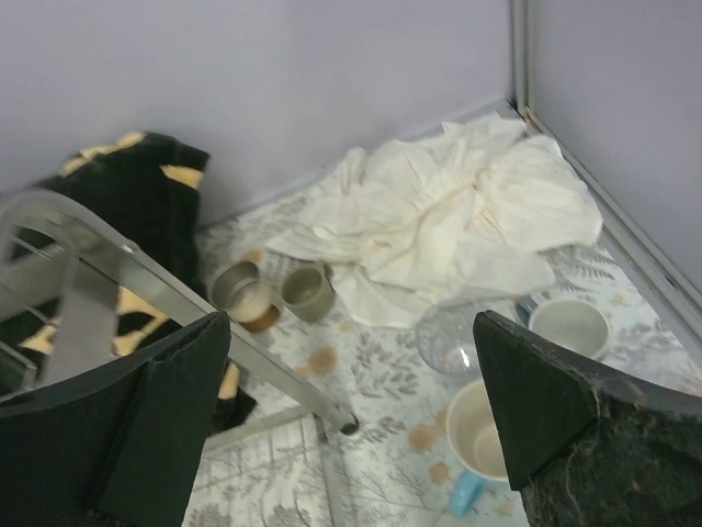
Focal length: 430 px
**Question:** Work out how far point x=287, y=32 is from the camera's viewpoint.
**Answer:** 596mm

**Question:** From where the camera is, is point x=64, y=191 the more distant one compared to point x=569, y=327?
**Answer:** Yes

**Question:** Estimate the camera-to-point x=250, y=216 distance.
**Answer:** 767mm

